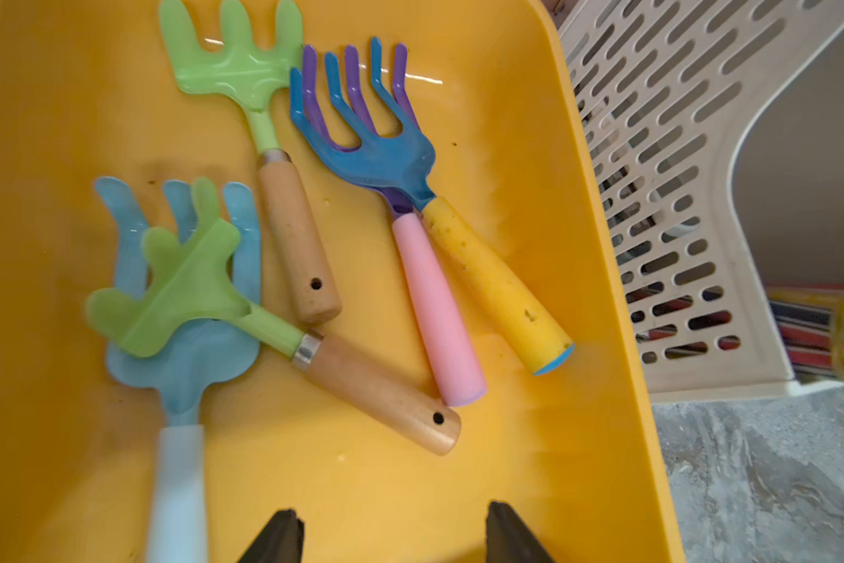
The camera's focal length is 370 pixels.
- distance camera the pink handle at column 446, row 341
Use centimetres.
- approx. 18.6 centimetres
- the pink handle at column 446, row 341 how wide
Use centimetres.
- approx. 2.1 centimetres
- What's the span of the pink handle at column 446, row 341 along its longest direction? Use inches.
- approx. 4.0 inches
